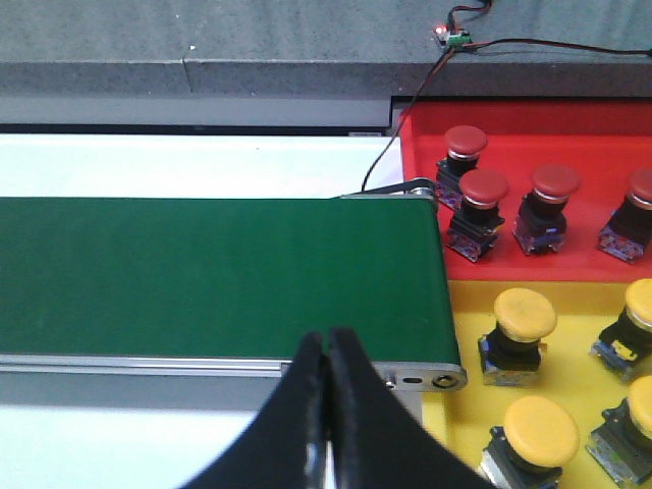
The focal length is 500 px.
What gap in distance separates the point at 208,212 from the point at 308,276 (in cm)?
10.8

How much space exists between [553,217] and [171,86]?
16.28 inches

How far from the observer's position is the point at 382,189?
1.405 feet

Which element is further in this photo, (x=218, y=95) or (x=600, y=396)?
(x=218, y=95)

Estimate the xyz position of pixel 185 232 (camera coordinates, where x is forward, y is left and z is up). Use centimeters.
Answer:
(39.1, 11.2, 0.1)

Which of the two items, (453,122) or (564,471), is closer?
(564,471)

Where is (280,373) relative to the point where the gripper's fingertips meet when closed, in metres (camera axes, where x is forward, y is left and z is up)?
(0.198, 0.031, -0.056)

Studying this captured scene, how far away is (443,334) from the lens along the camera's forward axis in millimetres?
317

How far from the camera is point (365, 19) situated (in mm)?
587

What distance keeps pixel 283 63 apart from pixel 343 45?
2.81 inches

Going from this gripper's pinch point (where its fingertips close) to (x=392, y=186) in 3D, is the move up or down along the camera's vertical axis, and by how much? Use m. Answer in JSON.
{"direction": "up", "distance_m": 0.072}

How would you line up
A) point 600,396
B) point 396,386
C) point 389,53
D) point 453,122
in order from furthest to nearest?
1. point 453,122
2. point 389,53
3. point 600,396
4. point 396,386

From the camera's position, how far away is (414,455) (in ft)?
0.22

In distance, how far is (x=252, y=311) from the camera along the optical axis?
33.7 cm

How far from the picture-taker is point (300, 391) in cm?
8.5

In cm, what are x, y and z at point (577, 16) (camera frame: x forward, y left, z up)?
(57.1, -28.1, 24.6)

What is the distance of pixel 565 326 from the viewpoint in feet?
1.30

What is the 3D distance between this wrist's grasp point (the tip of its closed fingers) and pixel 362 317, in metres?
0.21

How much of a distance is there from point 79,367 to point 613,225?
16.82 inches

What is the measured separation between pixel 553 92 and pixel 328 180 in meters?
0.25

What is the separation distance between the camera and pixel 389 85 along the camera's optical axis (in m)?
0.53

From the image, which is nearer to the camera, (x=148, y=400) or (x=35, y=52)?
(x=148, y=400)

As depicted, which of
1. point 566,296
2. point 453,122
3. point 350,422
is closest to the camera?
point 350,422

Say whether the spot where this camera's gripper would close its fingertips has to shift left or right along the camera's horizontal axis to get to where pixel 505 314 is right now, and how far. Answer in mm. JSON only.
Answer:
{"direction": "right", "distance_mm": 111}

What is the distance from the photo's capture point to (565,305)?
15.74 inches

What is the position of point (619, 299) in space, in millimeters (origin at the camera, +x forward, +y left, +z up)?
(393, -227, -51)

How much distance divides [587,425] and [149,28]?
59.1 centimetres
